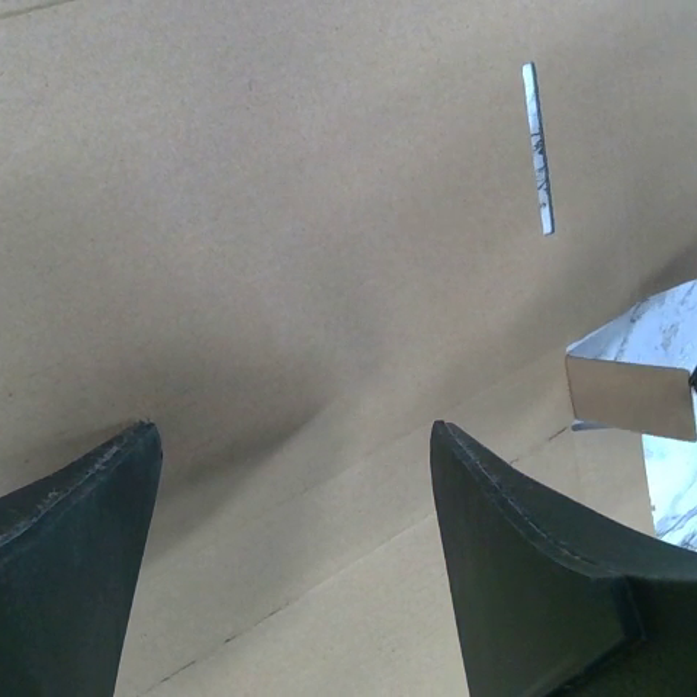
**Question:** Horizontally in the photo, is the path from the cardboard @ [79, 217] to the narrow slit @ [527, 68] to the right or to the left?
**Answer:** right

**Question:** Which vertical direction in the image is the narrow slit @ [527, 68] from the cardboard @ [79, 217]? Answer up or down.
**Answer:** up

